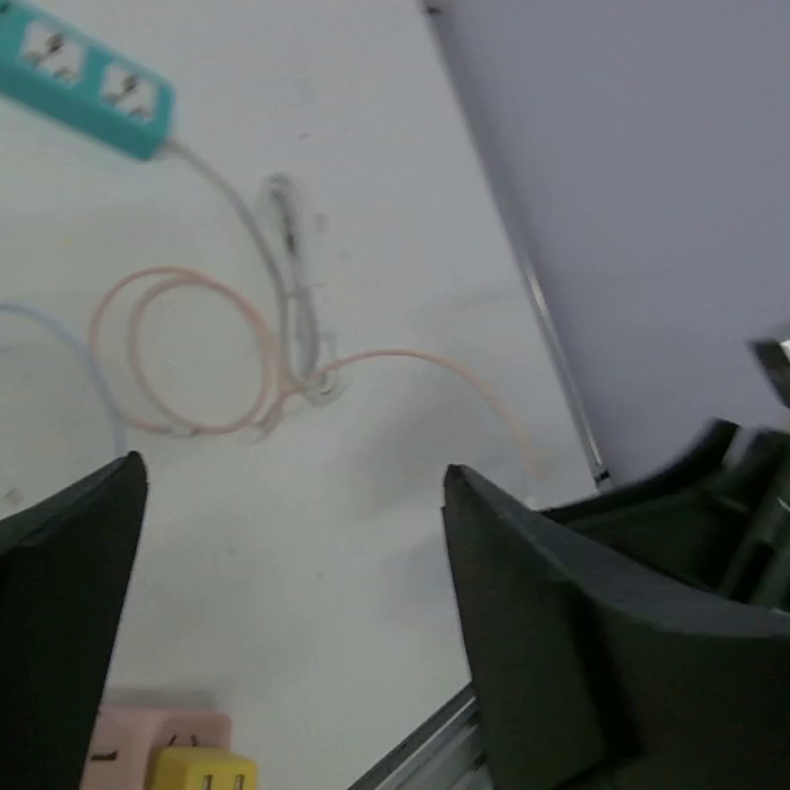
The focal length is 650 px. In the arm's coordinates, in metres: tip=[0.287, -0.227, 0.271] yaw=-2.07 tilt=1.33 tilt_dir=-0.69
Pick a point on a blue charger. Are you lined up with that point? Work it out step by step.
Blue charger: pixel (12, 48)
Spot straight below the gripper: (7, 574)
Offset right in the image ≈ -0.063 m
Offset up in the image ≈ 0.295 m
Image right, in the arm's axes = (cos(yaw), sin(yaw)) = (cos(-2.07), sin(-2.07)) = (-0.479, -0.878)
Image up, in the arm's axes = (-sin(yaw), cos(yaw)) = (0.878, -0.479)
Move = offset right × image right + offset up × image up = -0.063 × (-0.479, -0.878) + 0.295 × (0.878, -0.479) = (0.289, -0.086) m
New position = tip + move = (0.287, -0.227) + (0.289, -0.086) = (0.576, -0.313) m
Length of the move = √(0.289² + (-0.086)²) = 0.302 m
Lined up (within 0.02 m)? 0.302 ≥ 0.02, so no
